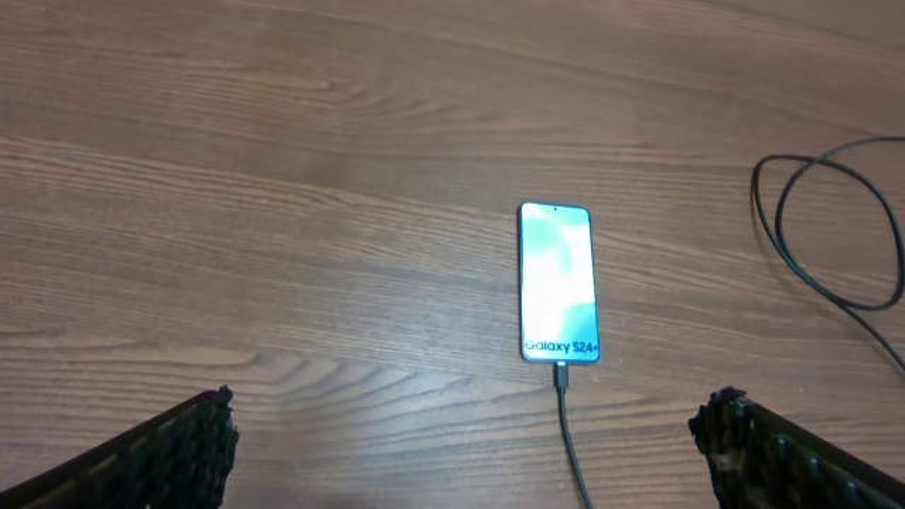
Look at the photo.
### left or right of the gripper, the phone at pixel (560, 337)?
Right.

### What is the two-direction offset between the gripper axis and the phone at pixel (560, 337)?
Right 10.1 centimeters and down 18.6 centimeters.

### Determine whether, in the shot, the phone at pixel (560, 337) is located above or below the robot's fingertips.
Above.

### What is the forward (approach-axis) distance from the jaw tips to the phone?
28.3 centimeters.

